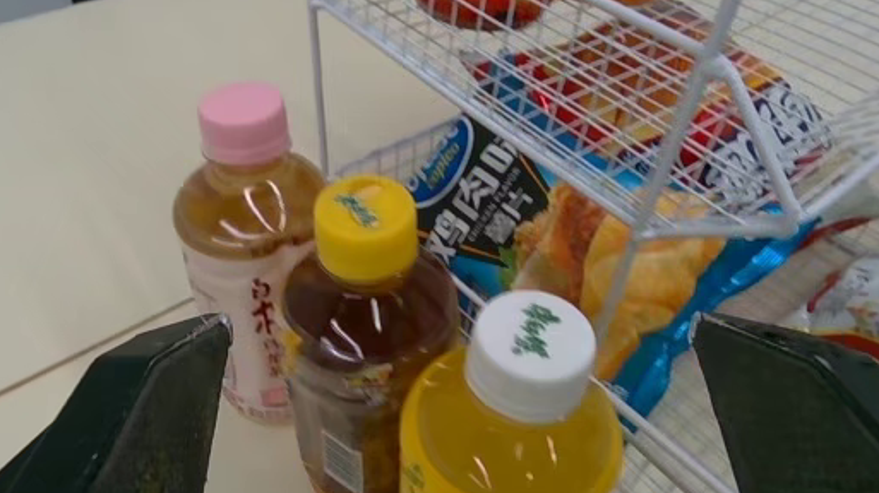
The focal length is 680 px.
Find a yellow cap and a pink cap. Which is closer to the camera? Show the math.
Yellow cap: pixel (365, 216), depth ≈ 19.1 cm
Pink cap: pixel (244, 122), depth ≈ 22.2 cm
Depths: 19.1 < 22.2
Answer: yellow cap
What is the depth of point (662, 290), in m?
0.278
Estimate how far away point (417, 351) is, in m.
0.210
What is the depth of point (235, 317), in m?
0.263
